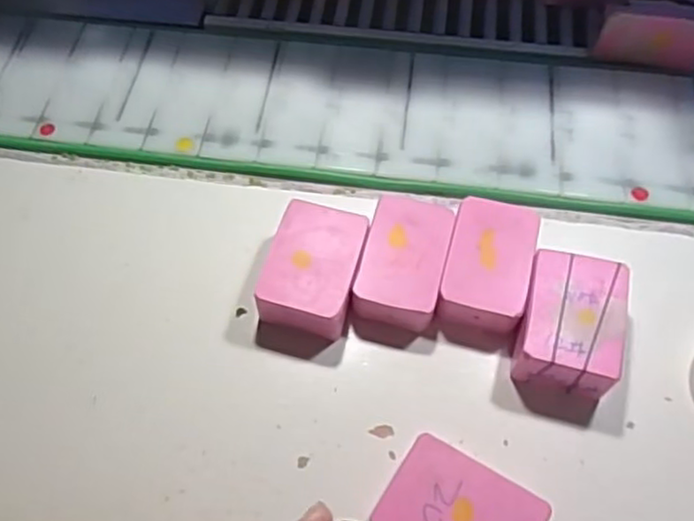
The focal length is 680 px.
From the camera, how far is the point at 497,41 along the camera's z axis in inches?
19.94

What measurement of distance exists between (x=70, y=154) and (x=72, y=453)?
20.2cm

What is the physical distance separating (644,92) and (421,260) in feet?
0.719

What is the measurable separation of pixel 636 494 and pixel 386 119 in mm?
266

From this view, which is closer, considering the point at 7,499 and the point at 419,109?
the point at 7,499

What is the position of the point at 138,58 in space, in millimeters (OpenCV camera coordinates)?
(-151, -145, 483)

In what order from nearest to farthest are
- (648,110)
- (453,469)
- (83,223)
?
1. (453,469)
2. (83,223)
3. (648,110)

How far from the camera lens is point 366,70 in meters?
0.481

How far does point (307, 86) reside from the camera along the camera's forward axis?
0.471 m

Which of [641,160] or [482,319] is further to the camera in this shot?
[641,160]

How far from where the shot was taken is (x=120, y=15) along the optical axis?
508 millimetres

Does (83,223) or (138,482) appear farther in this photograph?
(83,223)

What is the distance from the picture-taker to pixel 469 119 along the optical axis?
45.7 centimetres

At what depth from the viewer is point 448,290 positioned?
374 mm

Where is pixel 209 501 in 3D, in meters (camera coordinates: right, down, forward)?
(-0.071, 0.123, 0.342)

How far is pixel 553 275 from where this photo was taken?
14.65 inches

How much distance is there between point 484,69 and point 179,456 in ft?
1.071

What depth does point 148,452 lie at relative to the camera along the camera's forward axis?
1.154 ft

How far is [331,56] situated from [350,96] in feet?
0.134

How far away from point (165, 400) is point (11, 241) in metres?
0.147

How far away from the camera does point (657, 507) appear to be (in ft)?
1.132

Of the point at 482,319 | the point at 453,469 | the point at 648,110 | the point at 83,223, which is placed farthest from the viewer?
the point at 648,110

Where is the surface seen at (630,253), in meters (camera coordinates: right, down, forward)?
(0.166, -0.004, 0.411)
